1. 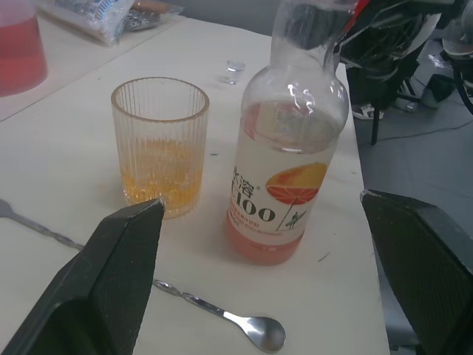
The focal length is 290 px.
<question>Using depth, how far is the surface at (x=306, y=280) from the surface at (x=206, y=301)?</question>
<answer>About 7.5 cm.</answer>
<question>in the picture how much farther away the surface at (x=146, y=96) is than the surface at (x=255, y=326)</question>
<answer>About 4.6 cm.</answer>
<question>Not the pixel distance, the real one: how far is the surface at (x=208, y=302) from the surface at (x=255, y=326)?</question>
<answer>About 3.4 cm.</answer>
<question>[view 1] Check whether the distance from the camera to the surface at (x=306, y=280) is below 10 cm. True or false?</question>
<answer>False.</answer>
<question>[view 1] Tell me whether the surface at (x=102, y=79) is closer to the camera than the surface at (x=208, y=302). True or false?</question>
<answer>False.</answer>
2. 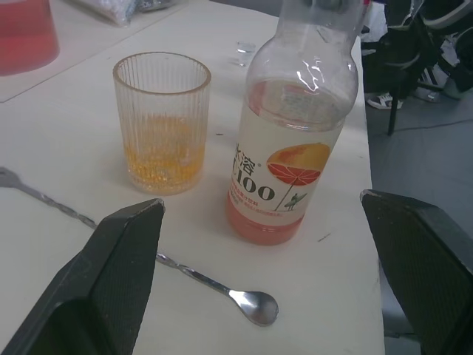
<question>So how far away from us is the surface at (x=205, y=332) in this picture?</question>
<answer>About 16.9 cm.</answer>
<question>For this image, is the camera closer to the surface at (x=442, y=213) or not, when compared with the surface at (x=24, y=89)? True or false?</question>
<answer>True.</answer>
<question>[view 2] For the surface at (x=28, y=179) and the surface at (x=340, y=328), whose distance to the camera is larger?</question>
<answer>The surface at (x=28, y=179).</answer>
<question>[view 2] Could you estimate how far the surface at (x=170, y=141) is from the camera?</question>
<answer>About 21.2 cm.</answer>
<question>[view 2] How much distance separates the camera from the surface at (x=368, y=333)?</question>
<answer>About 17.9 cm.</answer>
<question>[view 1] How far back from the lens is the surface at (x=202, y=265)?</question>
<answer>About 21.4 cm.</answer>
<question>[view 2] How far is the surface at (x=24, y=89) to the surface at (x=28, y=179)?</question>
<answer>About 15.9 cm.</answer>
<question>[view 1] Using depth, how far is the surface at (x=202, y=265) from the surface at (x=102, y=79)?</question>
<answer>About 32.8 cm.</answer>
